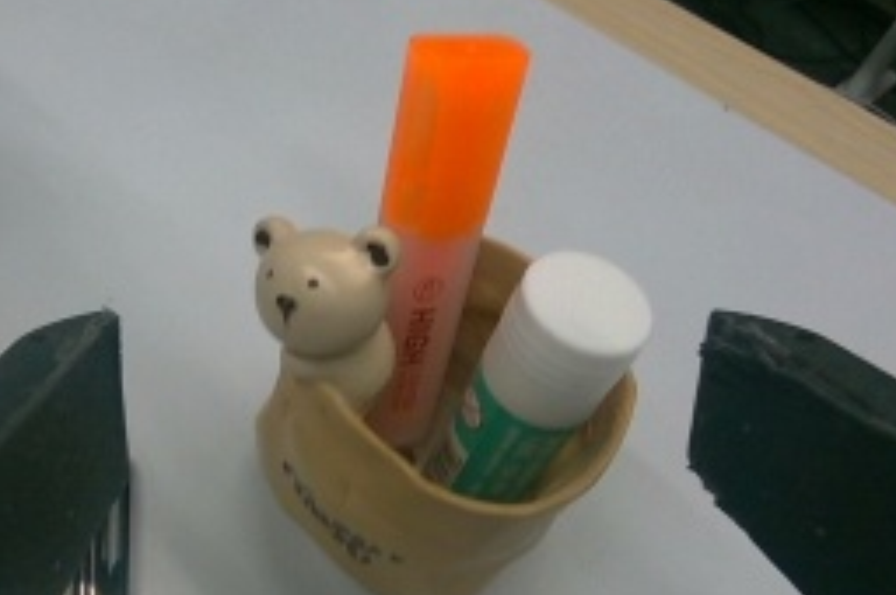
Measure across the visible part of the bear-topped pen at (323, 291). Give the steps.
Actual span: about 3.1 cm
Edge pixels: (318, 380), (327, 230)
Span in pixels = sqrt((327 - 318)^2 + (380 - 230)^2) = 150 px
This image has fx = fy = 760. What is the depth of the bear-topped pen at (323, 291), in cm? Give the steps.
Depth = focal length * actual span / span in pixels = 760 * 3.1 / 150 = 15.7 cm
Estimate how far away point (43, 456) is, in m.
0.074
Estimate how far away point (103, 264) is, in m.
0.269
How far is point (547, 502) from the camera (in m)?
0.147
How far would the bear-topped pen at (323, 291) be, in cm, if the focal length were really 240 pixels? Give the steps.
Depth = focal length * actual span / span in pixels = 240 * 3.1 / 150 = 5.0 cm
